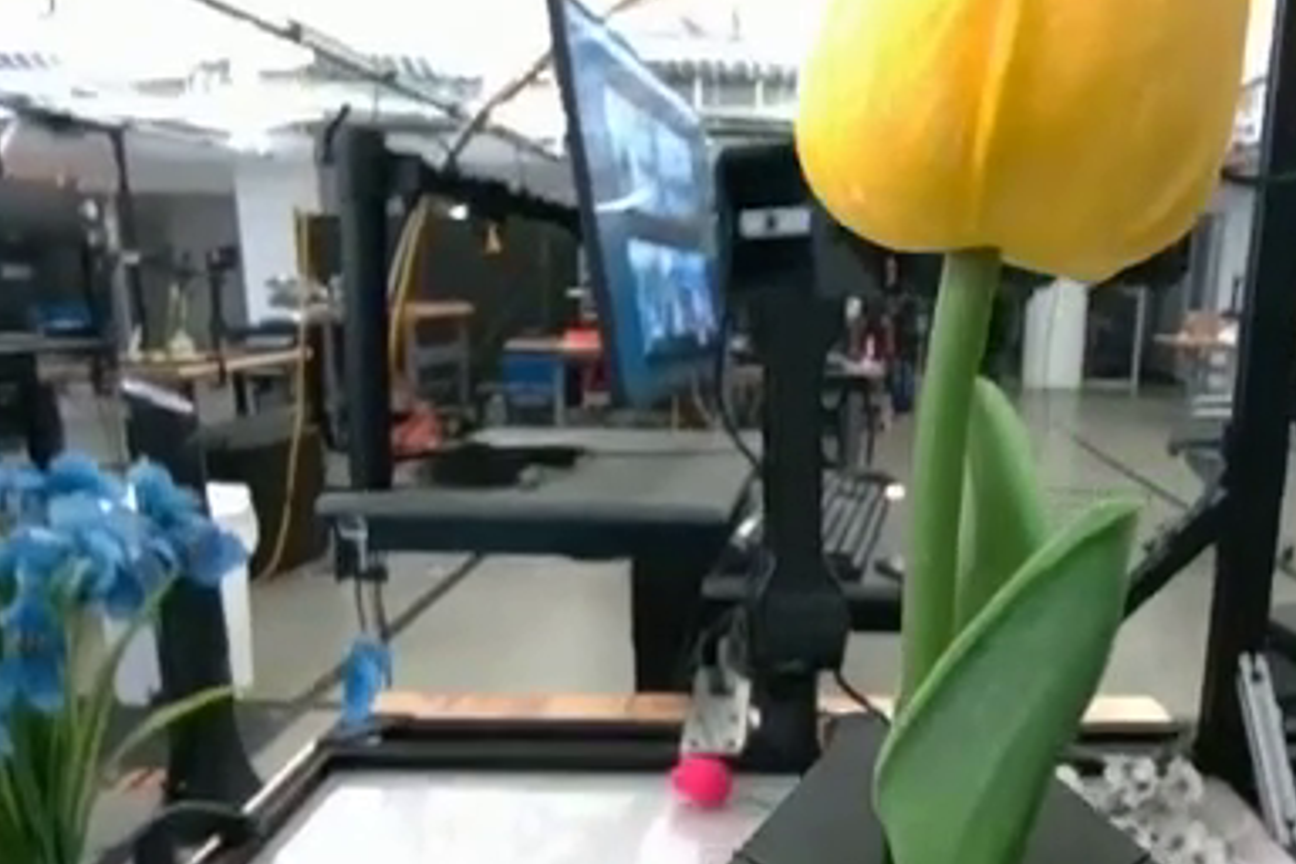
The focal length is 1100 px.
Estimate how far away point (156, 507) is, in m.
0.385
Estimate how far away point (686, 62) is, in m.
4.793
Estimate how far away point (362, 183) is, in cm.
117.6
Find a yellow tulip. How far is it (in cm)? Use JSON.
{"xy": [1014, 129], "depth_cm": 8.0}
